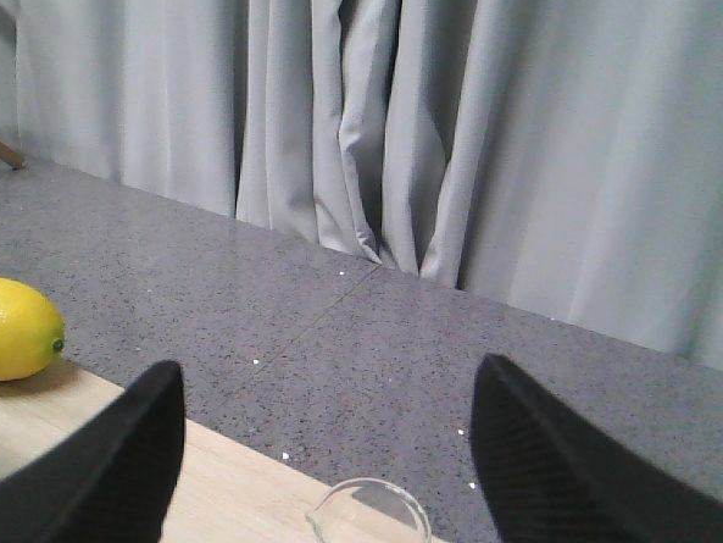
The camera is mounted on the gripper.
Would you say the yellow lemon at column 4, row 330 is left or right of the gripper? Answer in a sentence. I'm going with left.
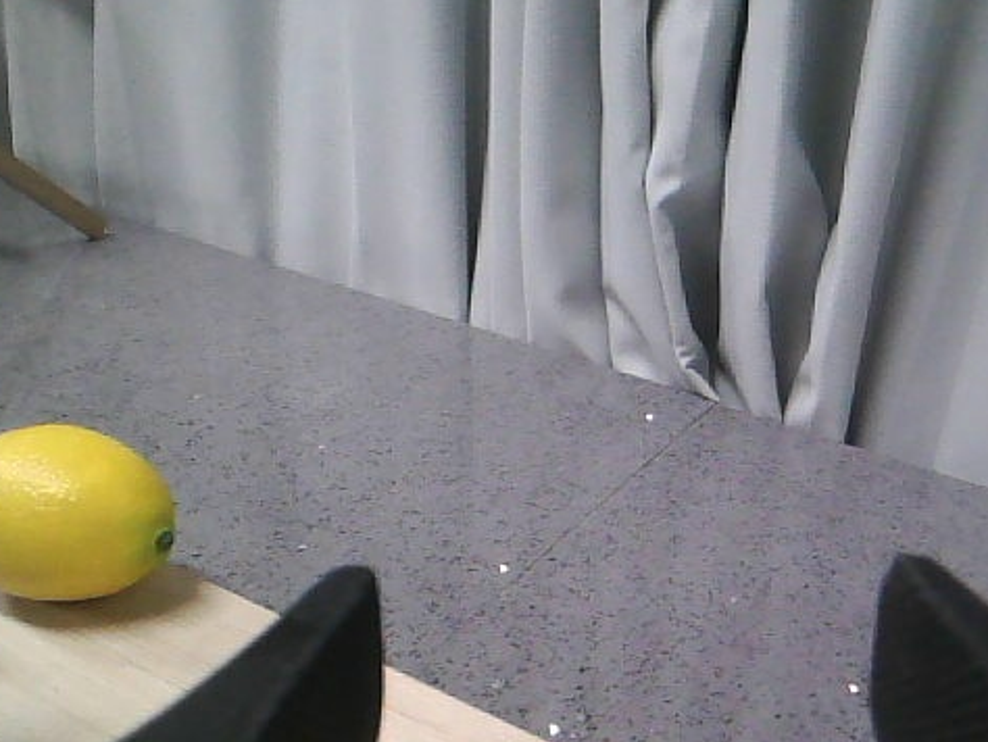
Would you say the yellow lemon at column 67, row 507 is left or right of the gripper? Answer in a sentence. I'm going with left.
